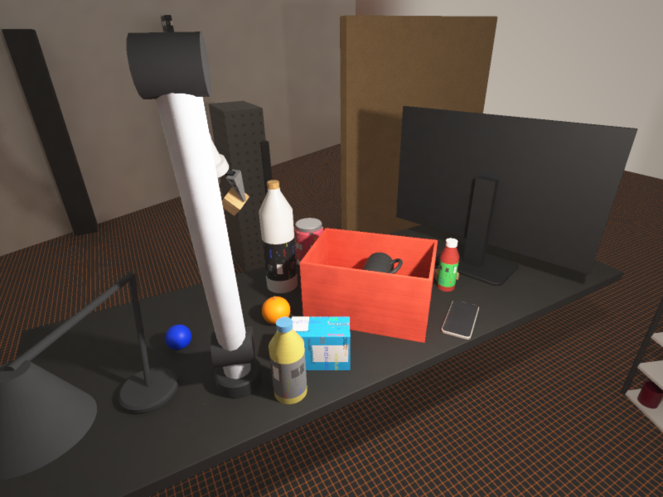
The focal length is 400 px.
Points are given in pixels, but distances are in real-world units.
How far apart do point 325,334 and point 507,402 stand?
122.5cm

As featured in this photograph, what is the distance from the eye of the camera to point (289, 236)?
1.054 m

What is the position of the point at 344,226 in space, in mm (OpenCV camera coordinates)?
(69, -119, 2149)

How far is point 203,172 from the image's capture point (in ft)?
1.734

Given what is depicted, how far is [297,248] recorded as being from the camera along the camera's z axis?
1222mm

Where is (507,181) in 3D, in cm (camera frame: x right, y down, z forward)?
(47.7, -18.1, 107.7)

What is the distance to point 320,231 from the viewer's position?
119.4 cm

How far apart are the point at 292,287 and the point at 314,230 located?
0.181 m

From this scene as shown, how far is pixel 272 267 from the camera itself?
108.2 centimetres

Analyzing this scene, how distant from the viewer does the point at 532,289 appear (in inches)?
43.71

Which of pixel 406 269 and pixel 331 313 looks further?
pixel 406 269

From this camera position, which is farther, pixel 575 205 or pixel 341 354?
pixel 575 205

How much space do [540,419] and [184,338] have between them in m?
1.439

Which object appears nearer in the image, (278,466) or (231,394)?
(231,394)

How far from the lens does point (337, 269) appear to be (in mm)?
903

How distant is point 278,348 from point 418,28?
172.9 cm

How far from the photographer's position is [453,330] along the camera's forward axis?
37.41 inches
